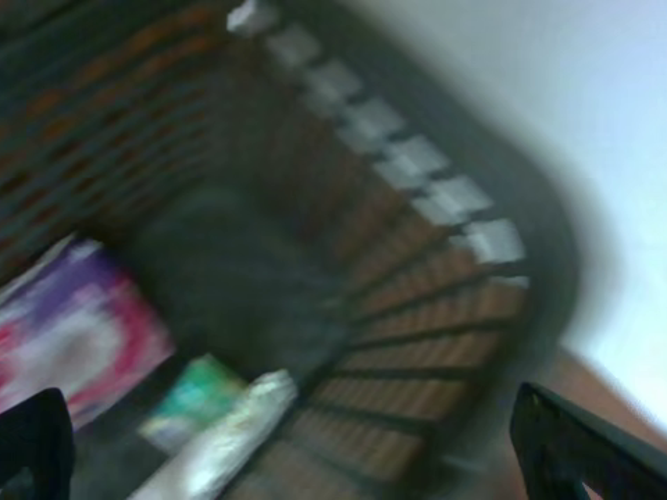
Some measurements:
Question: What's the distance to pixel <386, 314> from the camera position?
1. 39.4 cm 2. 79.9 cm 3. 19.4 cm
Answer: 1.

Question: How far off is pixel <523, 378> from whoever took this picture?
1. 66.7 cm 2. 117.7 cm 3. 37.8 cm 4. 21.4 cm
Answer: 4.

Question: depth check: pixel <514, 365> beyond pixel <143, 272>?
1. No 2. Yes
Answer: 1.

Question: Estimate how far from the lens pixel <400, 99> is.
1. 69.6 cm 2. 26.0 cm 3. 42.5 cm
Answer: 2.

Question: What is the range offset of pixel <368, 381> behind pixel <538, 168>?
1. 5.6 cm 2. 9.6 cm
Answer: 2.

